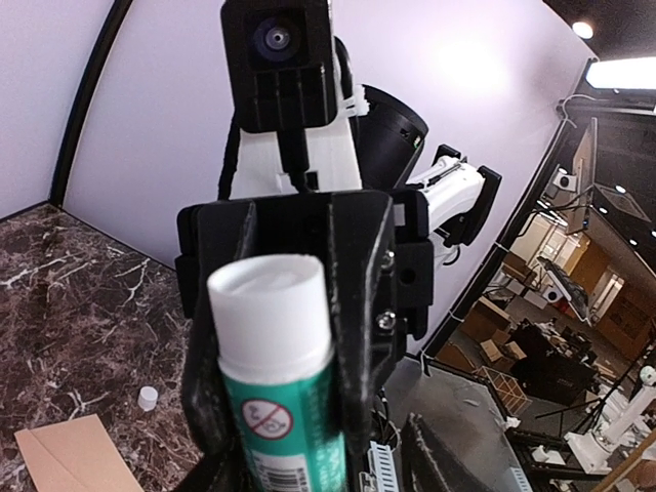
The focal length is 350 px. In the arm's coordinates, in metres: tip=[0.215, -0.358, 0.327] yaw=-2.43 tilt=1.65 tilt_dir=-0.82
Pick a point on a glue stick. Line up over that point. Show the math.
Glue stick: pixel (270, 301)
Where the gripper would land: below the image
Gap right in the image ≈ -0.034 m
Gap up in the image ≈ -0.020 m (as if seen from straight overhead; perspective puts the point's pixel above the landing spot)
Image right, in the arm's axes = (cos(yaw), sin(yaw)) = (cos(-2.43), sin(-2.43)) = (-0.757, -0.653)
Image up, in the arm's axes = (-sin(yaw), cos(yaw)) = (0.653, -0.757)
Move = gap right × image right + gap up × image up = -0.034 × (-0.757, -0.653) + (-0.020) × (0.653, -0.757) = (0.013, 0.037) m
New position = tip + move = (0.215, -0.358) + (0.013, 0.037) = (0.228, -0.321) m
Length of the move = √(0.013² + 0.037²) = 0.039 m
Lined up already (within 0.02 m)? 0.039 ≥ 0.02, so no
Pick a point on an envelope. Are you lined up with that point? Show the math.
Envelope: pixel (72, 456)
Where the gripper would land: below the image
Gap right in the image ≈ -0.140 m
Gap up in the image ≈ 0.107 m
Image right, in the arm's axes = (cos(yaw), sin(yaw)) = (cos(-2.43), sin(-2.43)) = (-0.757, -0.653)
Image up, in the arm's axes = (-sin(yaw), cos(yaw)) = (0.653, -0.757)
Move = gap right × image right + gap up × image up = -0.140 × (-0.757, -0.653) + 0.107 × (0.653, -0.757) = (0.176, 0.010) m
New position = tip + move = (0.215, -0.358) + (0.176, 0.010) = (0.391, -0.348) m
Length of the move = √(0.176² + 0.010²) = 0.176 m
Lined up (within 0.02 m)? 0.176 ≥ 0.02, so no
